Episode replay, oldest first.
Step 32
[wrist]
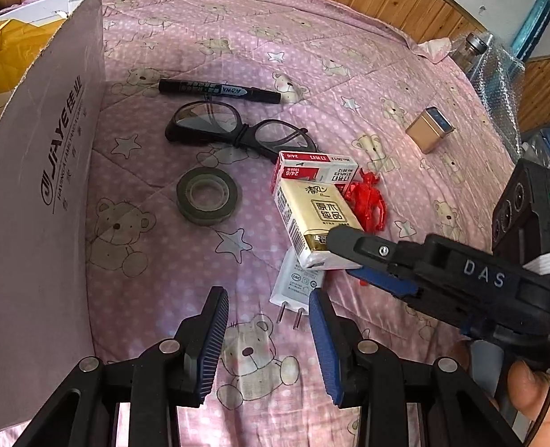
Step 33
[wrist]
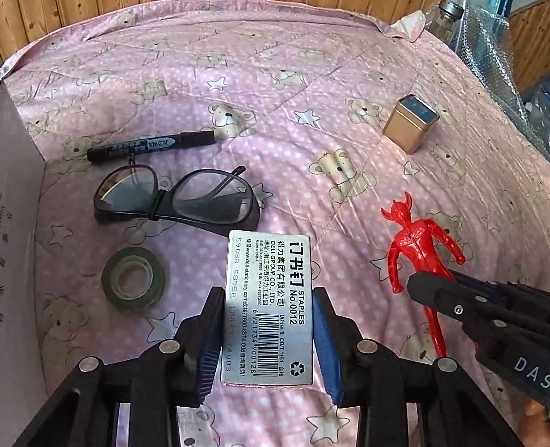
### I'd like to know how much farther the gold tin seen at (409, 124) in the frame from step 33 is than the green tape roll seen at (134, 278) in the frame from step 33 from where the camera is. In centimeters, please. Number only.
9.5

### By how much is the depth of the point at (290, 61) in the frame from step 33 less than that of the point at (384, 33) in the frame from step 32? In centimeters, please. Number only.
20.2

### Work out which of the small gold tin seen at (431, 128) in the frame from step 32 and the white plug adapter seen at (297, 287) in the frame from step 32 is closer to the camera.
white plug adapter

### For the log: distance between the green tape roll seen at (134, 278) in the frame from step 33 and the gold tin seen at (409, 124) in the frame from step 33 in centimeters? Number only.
31.0

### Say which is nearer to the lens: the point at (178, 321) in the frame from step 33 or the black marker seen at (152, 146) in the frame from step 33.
point at (178, 321) in the frame from step 33

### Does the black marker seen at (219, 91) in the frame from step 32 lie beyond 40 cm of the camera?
No.

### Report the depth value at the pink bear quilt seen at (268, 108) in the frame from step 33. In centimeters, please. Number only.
29.6

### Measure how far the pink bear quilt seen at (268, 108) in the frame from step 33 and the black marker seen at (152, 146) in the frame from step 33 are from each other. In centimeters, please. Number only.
13.7

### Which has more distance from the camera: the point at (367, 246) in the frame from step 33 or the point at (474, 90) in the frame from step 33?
point at (474, 90) in the frame from step 33

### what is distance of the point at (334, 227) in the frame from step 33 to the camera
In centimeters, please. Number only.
22.3

